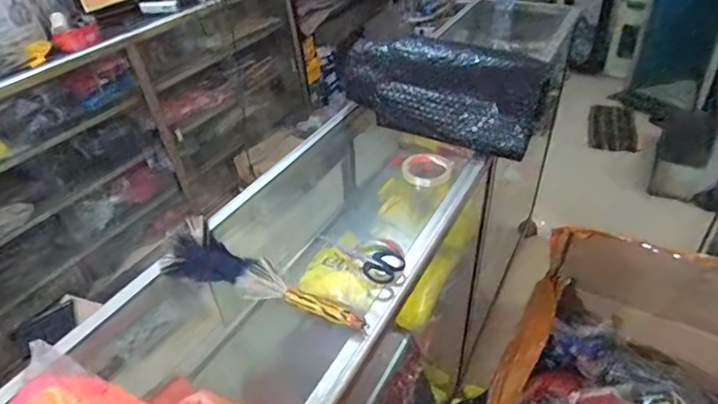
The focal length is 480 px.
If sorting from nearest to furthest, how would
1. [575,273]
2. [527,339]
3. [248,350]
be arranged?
1. [527,339]
2. [575,273]
3. [248,350]

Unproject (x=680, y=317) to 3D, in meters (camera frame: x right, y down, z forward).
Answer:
(0.660, 0.236, 0.975)

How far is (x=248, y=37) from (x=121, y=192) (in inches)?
38.49

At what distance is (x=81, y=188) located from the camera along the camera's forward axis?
1.830 m

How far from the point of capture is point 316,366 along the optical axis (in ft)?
3.826

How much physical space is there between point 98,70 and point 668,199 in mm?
2666

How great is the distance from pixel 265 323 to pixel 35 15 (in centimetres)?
154.7

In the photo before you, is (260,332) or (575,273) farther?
(260,332)

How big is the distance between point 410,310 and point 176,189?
1519 millimetres

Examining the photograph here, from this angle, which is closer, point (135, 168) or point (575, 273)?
point (575, 273)

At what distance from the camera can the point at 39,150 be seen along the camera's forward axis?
168.8 cm

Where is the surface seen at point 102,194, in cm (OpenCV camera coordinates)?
(-102.8, -2.8, 190.5)

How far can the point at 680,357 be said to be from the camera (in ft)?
3.419

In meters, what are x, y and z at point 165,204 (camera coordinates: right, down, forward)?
(-0.857, 0.010, 2.099)

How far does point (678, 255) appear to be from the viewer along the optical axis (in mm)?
856

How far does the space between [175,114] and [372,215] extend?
4.709ft

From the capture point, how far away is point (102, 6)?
193.8 centimetres

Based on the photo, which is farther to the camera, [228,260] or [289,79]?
[289,79]

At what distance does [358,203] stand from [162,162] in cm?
113.7

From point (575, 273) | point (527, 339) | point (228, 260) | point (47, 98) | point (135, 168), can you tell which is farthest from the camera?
point (135, 168)

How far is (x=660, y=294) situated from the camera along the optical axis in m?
0.956

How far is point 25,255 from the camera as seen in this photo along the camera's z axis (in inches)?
66.54

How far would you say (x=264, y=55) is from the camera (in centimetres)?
248.3
